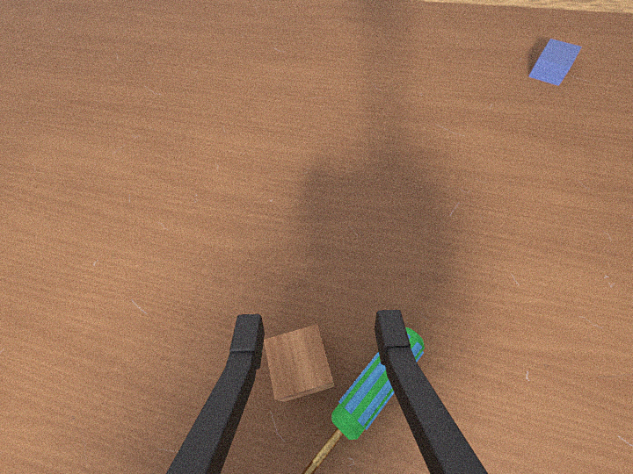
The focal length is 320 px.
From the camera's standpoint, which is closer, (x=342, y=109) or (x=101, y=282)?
(x=101, y=282)

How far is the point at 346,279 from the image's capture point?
235 millimetres

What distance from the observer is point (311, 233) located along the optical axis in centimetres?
25.6

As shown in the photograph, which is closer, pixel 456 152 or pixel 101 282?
pixel 101 282

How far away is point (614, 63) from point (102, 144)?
52.0cm

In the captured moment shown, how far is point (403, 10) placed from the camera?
1.308 ft

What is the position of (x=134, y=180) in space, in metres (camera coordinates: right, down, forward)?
(-0.167, -0.052, 0.297)

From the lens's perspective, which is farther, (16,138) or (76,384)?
(16,138)

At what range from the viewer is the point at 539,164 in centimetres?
27.2

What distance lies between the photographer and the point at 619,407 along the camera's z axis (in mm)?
186

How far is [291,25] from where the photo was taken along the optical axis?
40.2 cm

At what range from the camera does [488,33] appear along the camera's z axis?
0.36 meters

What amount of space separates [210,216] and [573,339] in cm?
27.3

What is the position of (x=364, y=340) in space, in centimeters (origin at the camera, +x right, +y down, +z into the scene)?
(3.2, 6.8, 21.4)

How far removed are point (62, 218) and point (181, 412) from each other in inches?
7.99

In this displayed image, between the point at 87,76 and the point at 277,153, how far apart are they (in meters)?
0.27

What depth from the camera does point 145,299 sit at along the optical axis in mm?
240
